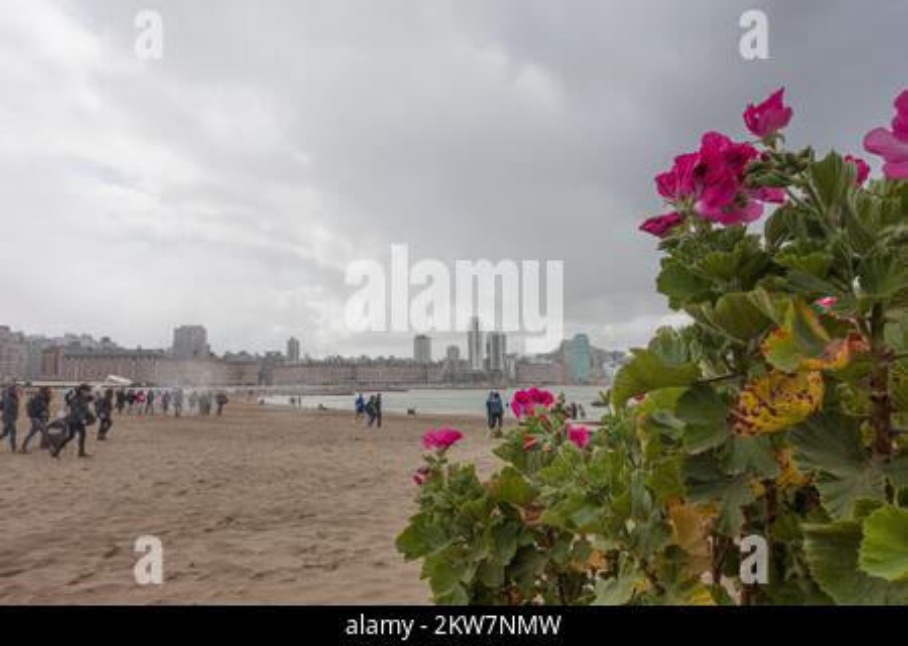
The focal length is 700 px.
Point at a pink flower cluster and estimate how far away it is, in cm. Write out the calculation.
Position in the image: (721, 176)
Endpoints: (654, 235), (789, 110)
Apparent span = sqrt((789 - 654)^2 + (235 - 110)^2) = 184 px
Physical span ≈ 16.3 cm
Depth = focal length * physical span / apparent span = 700 * 16.3 / 184 = 62.0 cm
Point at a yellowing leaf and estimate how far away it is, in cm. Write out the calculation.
Position in the image: (777, 402)
Endpoints: (735, 420), (822, 382)
Apparent span = sqrt((822 - 735)^2 + (420 - 382)^2) = 95 px
Physical span ≈ 7.2 cm
Depth = focal length * physical span / apparent span = 700 * 7.2 / 95 = 53.1 cm
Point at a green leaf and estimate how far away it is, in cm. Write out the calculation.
Position in the image: (838, 463)
Endpoints: (810, 420), (860, 497)
Apparent span = sqrt((860 - 810)^2 + (497 - 420)^2) = 92 px
Physical span ≈ 6.7 cm
Depth = focal length * physical span / apparent span = 700 * 6.7 / 92 = 51.0 cm
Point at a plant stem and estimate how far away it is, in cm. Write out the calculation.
Position in the image: (880, 384)
Endpoints: (876, 305), (884, 457)
Apparent span = sqrt((884 - 876)^2 + (457 - 305)^2) = 152 px
Physical span ≈ 11.1 cm
Depth = focal length * physical span / apparent span = 700 * 11.1 / 152 = 51.1 cm
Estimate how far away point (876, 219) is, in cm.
51.6
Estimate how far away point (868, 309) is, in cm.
51.0
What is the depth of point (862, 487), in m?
0.50
